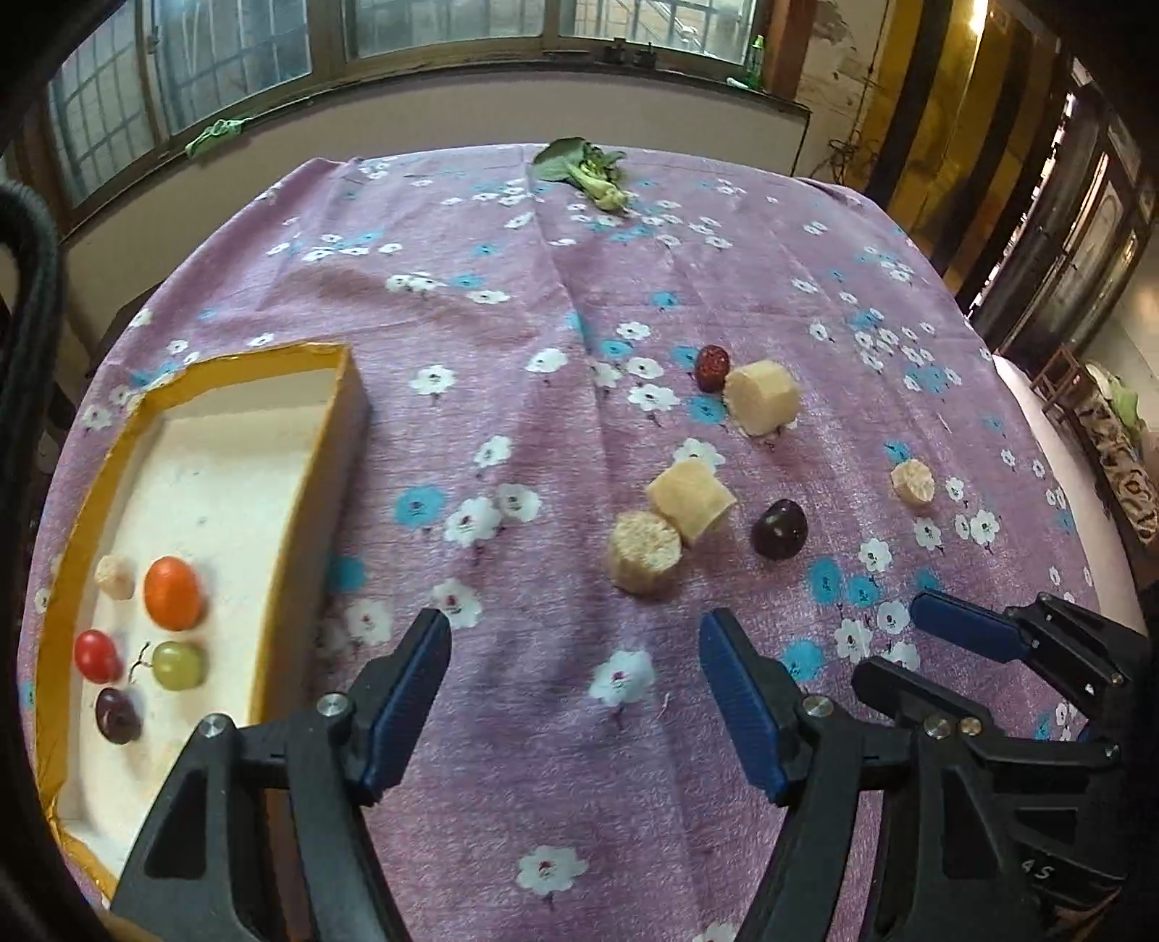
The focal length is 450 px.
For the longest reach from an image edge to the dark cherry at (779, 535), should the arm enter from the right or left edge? left
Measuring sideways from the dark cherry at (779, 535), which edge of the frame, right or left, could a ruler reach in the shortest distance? right
